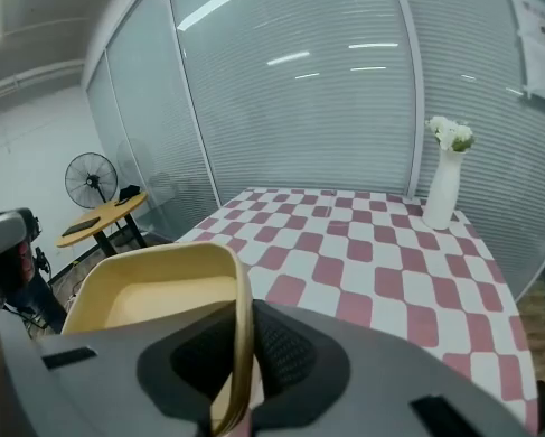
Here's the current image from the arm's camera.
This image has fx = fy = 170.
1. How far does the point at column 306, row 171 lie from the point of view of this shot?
About 79.6cm from the camera.
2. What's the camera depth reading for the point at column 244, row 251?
Depth: 47.4cm.
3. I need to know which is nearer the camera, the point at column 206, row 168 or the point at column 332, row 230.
Closer: the point at column 332, row 230
